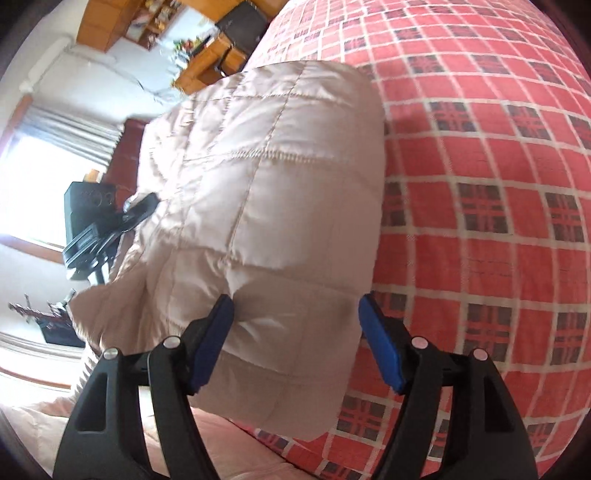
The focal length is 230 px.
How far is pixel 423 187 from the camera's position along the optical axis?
0.188 meters

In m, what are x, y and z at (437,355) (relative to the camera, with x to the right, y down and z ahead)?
(0.050, 0.041, 0.062)

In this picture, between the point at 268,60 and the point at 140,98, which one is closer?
the point at 268,60

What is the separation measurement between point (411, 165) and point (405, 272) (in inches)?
4.22

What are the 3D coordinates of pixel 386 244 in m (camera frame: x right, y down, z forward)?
(0.084, 0.004, 0.200)

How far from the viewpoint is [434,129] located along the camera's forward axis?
0.606 ft

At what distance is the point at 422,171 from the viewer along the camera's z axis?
19.1 cm

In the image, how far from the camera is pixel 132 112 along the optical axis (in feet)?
6.135

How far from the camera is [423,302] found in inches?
6.60

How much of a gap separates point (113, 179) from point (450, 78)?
2695mm

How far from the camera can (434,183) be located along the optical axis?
182 mm

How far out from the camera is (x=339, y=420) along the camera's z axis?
0.174m

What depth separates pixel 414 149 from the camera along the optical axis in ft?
0.654

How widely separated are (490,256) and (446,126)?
136 millimetres

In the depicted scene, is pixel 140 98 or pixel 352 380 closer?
pixel 352 380

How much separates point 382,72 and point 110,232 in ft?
1.348

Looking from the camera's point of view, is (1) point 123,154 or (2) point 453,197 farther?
(1) point 123,154
